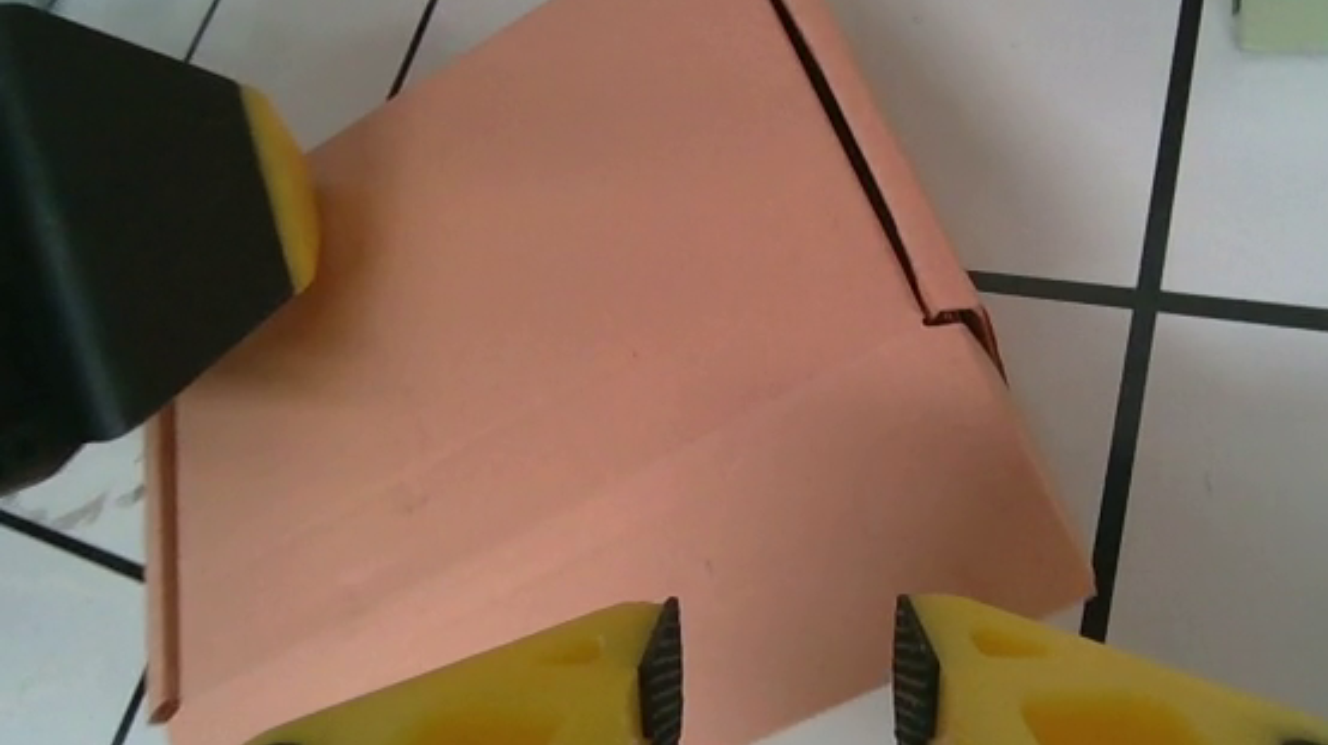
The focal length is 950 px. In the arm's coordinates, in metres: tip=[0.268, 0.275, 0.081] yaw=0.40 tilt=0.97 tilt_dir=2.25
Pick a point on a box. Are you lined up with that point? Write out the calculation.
Box: pixel (636, 336)
Going straight down, the gripper lands at: (898, 675)
Offset right in the image ≈ -0.033 m
Offset up in the image ≈ 0.049 m
Image right, in the arm's axes = (cos(yaw), sin(yaw)) = (cos(0.40), sin(0.40)) = (0.921, 0.389)
Image up, in the arm's axes = (-sin(yaw), cos(yaw)) = (-0.389, 0.921)
Move = offset right * image right + offset up * image up = -0.033 * (0.921, 0.389) + 0.049 * (-0.389, 0.921) = (-0.049, 0.032) m
New position = tip + move = (0.268, 0.275) + (-0.049, 0.032) = (0.219, 0.307) m
Distance to move = sqrt((-0.049)^2 + 0.032^2) = 0.059 m
Lined up (within 0.02 m)? 0.059 >= 0.02, so no
